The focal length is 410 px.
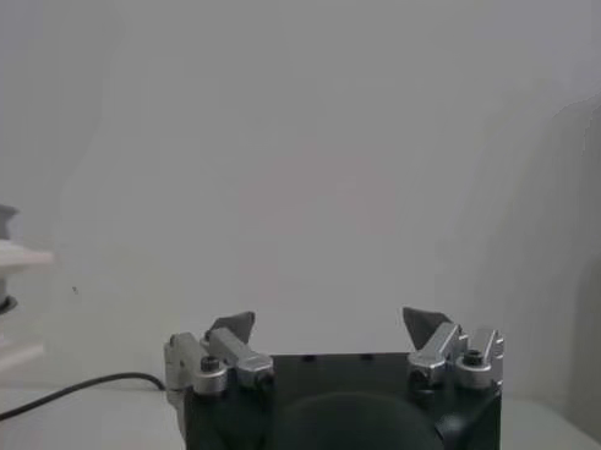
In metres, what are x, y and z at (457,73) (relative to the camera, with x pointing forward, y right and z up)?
(0.572, 0.225, 0.217)

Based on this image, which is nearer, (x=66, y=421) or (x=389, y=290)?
(x=66, y=421)

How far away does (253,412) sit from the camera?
0.12 meters

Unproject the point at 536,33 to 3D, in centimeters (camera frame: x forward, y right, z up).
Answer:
(57.7, 34.7, 28.1)

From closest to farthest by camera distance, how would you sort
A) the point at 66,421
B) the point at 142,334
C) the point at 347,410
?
the point at 347,410 < the point at 66,421 < the point at 142,334

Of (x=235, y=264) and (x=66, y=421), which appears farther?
(x=235, y=264)

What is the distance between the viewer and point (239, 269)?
0.56m

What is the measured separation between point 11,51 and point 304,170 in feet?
1.37

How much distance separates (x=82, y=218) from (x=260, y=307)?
0.872ft

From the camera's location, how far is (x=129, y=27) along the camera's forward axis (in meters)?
0.56

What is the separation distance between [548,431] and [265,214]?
44.4 cm

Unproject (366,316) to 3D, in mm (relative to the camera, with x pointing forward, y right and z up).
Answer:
(562, 93, -127)

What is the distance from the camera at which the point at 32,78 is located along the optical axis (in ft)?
1.83

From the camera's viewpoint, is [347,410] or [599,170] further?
[599,170]

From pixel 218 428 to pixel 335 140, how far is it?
0.49 meters

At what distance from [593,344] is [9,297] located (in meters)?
0.71

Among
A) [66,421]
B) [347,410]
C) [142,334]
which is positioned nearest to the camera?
[347,410]

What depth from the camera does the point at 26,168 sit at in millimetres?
556

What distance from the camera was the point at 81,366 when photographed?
554 millimetres

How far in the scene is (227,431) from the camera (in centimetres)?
11.5

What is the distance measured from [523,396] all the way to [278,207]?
1.463 feet

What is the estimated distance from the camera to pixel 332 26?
566 millimetres

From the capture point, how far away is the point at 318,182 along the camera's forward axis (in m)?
0.56
